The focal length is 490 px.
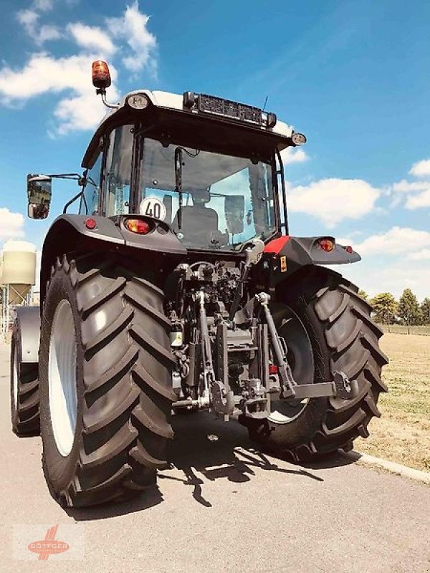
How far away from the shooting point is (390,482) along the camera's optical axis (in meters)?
3.63

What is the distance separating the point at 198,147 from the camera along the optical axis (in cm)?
419

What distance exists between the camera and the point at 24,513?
3137mm

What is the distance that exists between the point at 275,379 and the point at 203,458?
116cm

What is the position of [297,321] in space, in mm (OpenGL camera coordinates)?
(709, -300, -4246)

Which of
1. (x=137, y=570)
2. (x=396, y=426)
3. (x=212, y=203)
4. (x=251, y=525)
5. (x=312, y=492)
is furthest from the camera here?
(x=396, y=426)

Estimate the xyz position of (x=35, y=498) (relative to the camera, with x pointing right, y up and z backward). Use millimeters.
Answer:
(-1245, -1469, -3408)

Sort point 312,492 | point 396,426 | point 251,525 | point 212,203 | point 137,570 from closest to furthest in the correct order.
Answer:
point 137,570 → point 251,525 → point 312,492 → point 212,203 → point 396,426

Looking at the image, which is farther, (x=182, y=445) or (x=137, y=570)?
(x=182, y=445)

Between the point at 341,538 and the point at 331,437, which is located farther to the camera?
the point at 331,437

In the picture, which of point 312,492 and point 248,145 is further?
point 248,145

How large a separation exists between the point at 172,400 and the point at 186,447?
1897mm

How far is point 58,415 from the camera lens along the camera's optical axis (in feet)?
12.7

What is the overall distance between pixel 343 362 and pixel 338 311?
402 mm

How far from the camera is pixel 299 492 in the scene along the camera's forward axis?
3.48 metres

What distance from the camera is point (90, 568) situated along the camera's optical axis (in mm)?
2430

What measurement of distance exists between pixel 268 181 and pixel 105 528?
3.16 metres

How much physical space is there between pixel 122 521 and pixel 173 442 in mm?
1970

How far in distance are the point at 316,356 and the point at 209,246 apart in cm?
126

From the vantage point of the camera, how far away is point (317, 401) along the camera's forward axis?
156 inches

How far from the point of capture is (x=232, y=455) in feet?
14.7

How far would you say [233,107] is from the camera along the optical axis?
4.08 m

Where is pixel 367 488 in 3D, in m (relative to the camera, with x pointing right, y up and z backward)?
(1.09, -1.45, -3.53)
